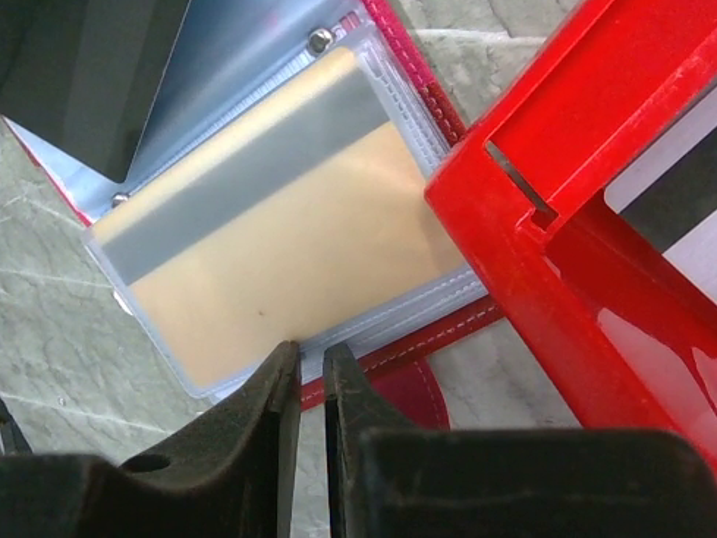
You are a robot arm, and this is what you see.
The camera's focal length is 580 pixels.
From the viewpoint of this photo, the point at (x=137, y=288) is 153 mm away.
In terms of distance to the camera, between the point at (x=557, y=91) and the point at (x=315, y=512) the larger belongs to the point at (x=315, y=512).
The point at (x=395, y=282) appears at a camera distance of 134 mm.
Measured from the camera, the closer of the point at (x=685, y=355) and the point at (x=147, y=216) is the point at (x=685, y=355).
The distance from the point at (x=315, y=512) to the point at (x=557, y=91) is 150 mm.
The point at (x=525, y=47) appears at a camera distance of 127 mm.
